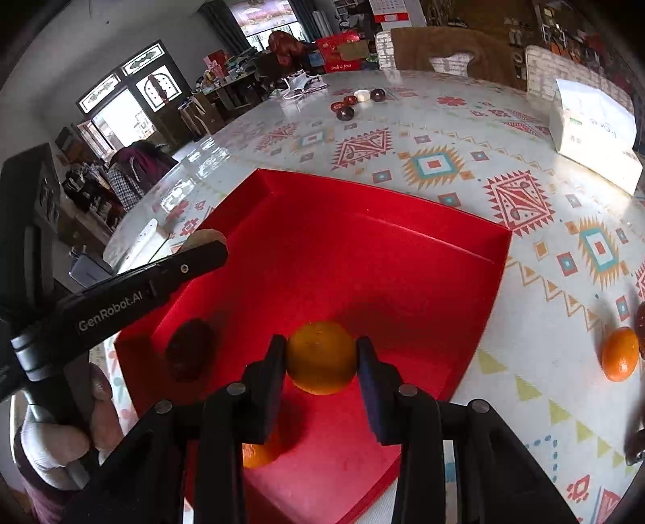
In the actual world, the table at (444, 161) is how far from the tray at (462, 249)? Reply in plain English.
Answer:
Estimated: 0.115 meters.
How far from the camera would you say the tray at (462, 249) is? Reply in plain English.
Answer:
That's 0.142 meters.
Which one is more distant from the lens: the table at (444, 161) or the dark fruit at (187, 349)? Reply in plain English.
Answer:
The table is the farther one.
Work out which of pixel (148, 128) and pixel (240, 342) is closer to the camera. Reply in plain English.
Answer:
Pixel (240, 342) is nearer the lens.
